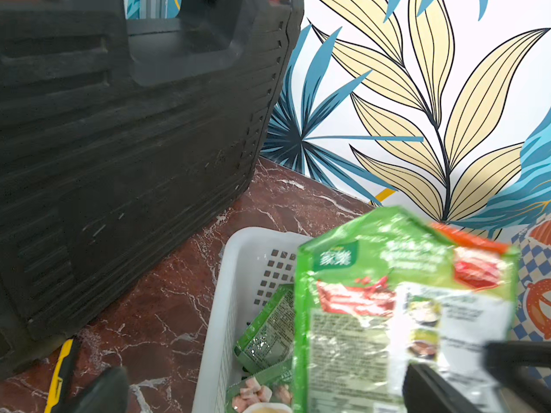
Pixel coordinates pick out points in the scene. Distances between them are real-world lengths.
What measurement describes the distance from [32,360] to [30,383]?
30 millimetres

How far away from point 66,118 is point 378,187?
56.6 cm

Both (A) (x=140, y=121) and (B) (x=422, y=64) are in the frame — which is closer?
(A) (x=140, y=121)

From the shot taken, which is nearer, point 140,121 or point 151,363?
point 140,121

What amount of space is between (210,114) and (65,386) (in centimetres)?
25.3

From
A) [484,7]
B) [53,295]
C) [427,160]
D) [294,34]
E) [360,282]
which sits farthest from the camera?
[427,160]

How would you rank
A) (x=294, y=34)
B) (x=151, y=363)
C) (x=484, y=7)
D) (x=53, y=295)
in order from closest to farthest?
1. (x=53, y=295)
2. (x=151, y=363)
3. (x=294, y=34)
4. (x=484, y=7)

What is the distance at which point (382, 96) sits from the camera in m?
0.52

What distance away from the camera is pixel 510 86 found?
0.47m

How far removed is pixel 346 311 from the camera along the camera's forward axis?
0.591ft

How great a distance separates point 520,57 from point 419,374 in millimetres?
550

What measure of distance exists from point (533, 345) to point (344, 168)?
478 millimetres

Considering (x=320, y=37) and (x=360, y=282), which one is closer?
(x=360, y=282)

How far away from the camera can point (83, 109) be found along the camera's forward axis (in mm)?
156

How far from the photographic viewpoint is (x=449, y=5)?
43.4 cm

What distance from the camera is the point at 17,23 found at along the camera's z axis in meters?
0.11

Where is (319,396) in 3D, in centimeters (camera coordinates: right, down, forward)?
(2.6, 10.5, 17.0)

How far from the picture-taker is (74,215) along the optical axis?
188 mm

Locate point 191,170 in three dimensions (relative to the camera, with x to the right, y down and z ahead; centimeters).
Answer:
(-8.5, -3.4, 29.2)

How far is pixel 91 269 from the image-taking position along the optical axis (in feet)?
0.77

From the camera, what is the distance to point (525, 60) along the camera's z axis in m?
0.45

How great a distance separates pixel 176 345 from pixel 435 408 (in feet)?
0.91

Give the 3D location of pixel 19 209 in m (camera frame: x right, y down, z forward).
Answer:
(-0.140, 0.002, 0.153)
